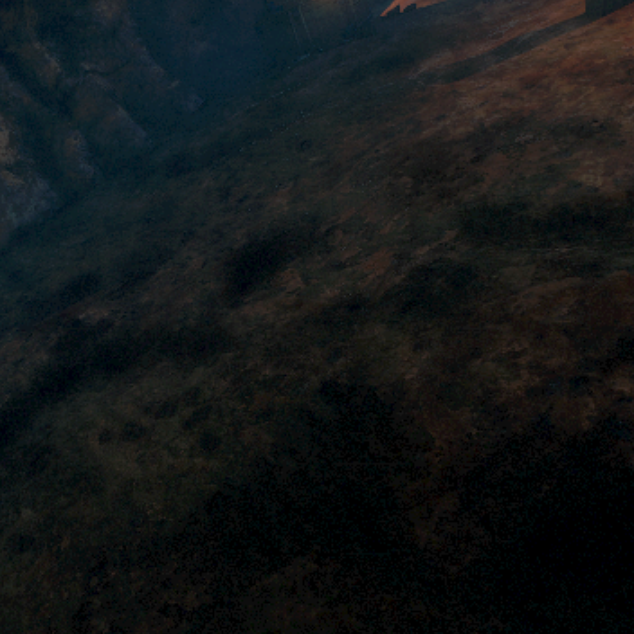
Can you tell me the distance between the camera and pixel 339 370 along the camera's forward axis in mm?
3669

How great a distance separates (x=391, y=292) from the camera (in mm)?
4202

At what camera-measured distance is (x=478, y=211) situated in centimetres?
473

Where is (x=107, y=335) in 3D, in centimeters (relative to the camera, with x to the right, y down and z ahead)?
(-200, 18, 519)

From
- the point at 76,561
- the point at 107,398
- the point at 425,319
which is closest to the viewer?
the point at 76,561

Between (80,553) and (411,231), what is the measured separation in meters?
3.37

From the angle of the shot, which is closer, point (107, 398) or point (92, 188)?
point (107, 398)

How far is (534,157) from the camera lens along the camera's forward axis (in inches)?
196

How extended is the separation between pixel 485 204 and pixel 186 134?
7475 millimetres

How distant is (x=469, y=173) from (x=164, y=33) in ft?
33.8

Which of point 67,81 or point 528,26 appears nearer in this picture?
point 528,26

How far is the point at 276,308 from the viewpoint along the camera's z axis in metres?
4.55

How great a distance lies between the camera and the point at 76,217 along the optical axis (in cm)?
884

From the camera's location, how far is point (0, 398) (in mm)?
4740

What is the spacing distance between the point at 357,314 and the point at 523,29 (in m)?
5.65

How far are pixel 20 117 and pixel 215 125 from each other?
11.5 feet

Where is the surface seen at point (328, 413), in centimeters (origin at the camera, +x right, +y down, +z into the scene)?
(4, 57, 338)

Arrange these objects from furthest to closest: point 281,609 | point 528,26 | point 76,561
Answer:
point 528,26
point 76,561
point 281,609

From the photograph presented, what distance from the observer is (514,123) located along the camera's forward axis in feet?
19.0

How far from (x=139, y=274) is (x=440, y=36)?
19.5 ft

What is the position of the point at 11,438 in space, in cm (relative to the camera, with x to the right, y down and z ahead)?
(-248, 99, 427)

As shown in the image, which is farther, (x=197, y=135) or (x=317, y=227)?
(x=197, y=135)

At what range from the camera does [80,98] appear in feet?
33.4
